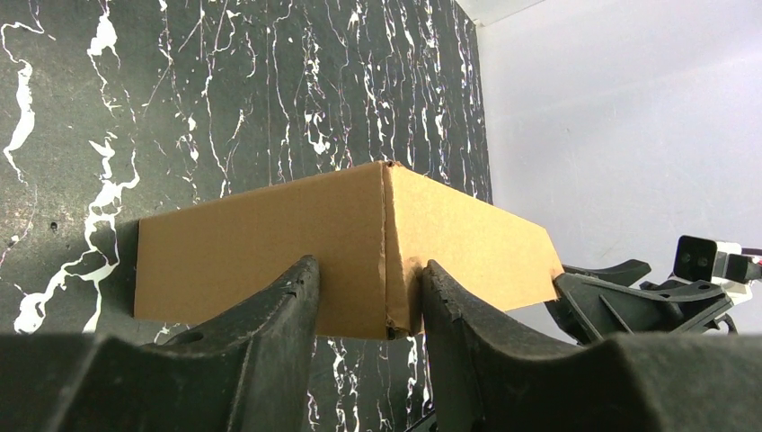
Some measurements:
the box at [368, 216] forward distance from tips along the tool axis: 0.7 cm
